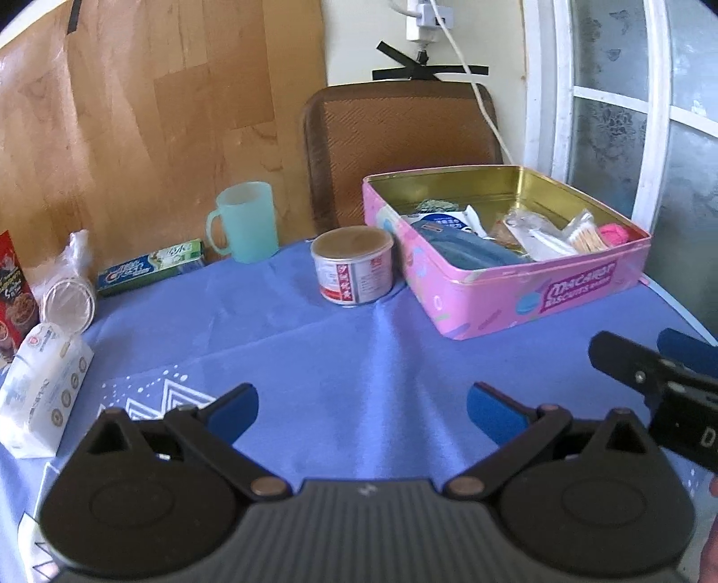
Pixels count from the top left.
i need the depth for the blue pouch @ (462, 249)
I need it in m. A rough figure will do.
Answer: around 0.34 metres
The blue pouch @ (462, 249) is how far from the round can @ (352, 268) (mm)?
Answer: around 117 millimetres
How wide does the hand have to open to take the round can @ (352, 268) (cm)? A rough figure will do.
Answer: around 8 centimetres
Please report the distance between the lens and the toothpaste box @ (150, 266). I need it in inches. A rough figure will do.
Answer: around 17 inches
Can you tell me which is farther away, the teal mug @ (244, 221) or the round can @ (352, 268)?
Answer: the teal mug
